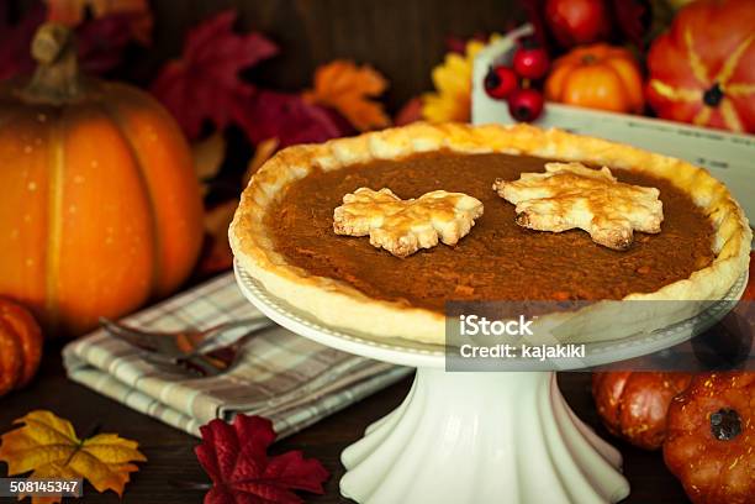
the small orange pumpkin @ (597, 79) long side (centimetres): 6
the pumpkin pie major axis length (centimetres): 25
length of the maple leaf pastry cutout @ (584, 203) (centimetres): 8
longest side of the pie filling (centimetres): 22
